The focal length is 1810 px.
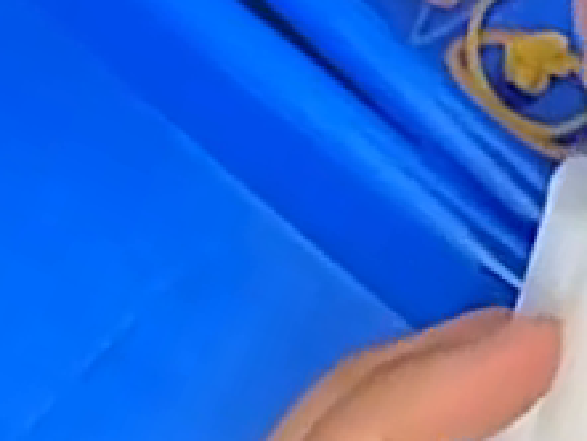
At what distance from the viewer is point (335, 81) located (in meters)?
0.313

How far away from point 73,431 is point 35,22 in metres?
0.079

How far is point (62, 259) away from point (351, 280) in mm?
52

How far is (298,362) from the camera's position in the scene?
31.9cm

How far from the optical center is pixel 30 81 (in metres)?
0.339

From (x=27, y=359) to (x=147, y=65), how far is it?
60 millimetres

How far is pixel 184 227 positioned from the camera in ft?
1.074

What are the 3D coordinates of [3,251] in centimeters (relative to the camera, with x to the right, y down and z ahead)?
(-5.2, 0.6, 32.8)

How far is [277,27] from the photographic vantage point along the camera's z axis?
31.6cm

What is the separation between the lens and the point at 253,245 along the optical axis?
0.325 meters

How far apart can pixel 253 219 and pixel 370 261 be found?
0.022 metres

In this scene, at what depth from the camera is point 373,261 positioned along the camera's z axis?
1.070ft

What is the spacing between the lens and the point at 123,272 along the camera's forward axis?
32.6 cm

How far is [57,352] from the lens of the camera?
12.64 inches

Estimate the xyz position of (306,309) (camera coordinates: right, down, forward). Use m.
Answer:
(0.002, 0.016, 0.322)

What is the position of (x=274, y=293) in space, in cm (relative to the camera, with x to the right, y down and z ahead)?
(-0.3, 1.3, 32.3)
